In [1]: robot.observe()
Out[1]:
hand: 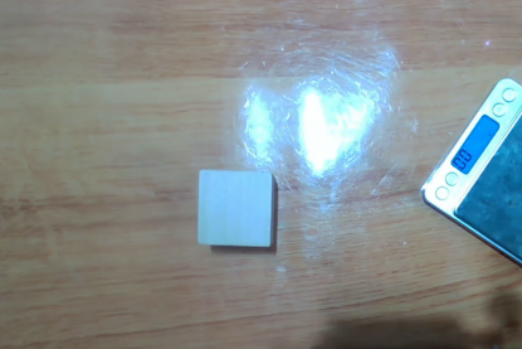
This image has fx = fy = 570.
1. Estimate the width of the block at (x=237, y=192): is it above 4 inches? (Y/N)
N
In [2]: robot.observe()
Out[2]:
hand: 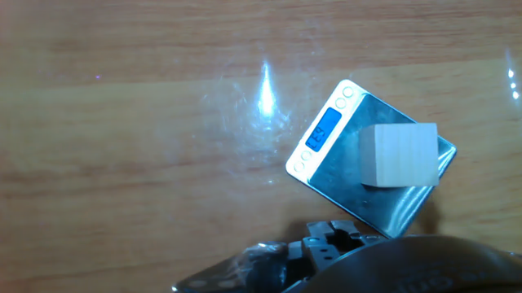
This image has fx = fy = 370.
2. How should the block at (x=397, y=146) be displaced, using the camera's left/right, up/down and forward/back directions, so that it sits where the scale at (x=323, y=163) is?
Left: 2.0 inches / down: 0.6 inches / forward: 2.1 inches
